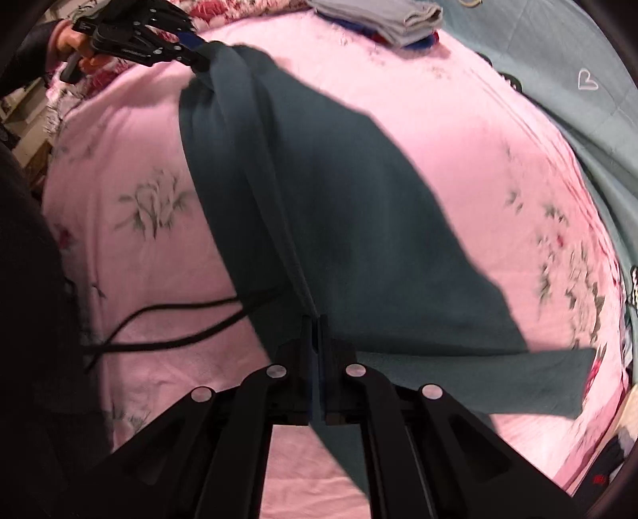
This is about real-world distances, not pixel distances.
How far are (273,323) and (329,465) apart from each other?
0.373 feet

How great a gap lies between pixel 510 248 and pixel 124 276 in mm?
362

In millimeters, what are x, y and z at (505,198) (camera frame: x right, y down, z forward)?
(218, -71, 214)

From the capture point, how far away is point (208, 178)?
182mm

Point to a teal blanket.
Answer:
(577, 72)

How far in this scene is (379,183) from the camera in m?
0.178

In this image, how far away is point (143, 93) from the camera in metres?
0.229

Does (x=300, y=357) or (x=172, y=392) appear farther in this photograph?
(x=172, y=392)

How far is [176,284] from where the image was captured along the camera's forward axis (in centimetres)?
15.9

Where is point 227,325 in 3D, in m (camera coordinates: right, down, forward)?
(-0.060, 0.044, 0.155)

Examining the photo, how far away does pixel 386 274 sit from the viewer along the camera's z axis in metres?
0.162

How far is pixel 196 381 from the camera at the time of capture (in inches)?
5.50

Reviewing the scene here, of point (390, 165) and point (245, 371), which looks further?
point (390, 165)

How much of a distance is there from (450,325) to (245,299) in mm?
150

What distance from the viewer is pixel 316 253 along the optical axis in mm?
164

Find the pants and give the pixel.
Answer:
(339, 191)

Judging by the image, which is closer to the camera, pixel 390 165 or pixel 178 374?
pixel 178 374

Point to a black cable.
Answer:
(175, 323)

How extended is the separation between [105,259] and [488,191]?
0.385 metres

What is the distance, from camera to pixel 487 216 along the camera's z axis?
205mm
